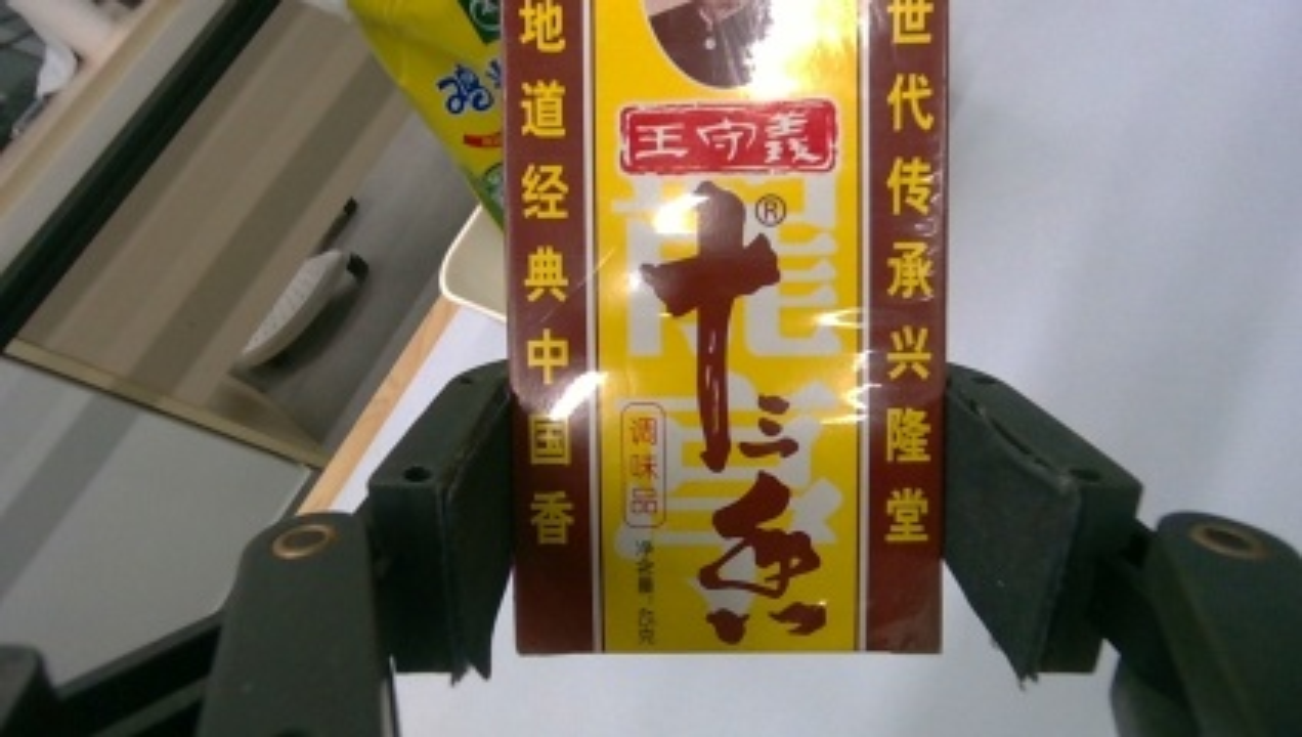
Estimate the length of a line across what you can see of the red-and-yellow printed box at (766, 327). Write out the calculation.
True size: about 5.2 cm
Endpoints: (511, 327), (944, 327)
Apparent size = 944 - 511 = 433 px
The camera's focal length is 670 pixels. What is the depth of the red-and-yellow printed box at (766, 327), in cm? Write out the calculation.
Distance = focal length * true size / apparent size = 670 * 5.2 / 433 = 8.0 cm
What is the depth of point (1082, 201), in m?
0.266
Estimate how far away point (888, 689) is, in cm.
22.5
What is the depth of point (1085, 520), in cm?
6.2
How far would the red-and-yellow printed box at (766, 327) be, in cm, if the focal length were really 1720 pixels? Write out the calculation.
Distance = focal length * true size / apparent size = 1720 * 5.2 / 433 = 20.7 cm
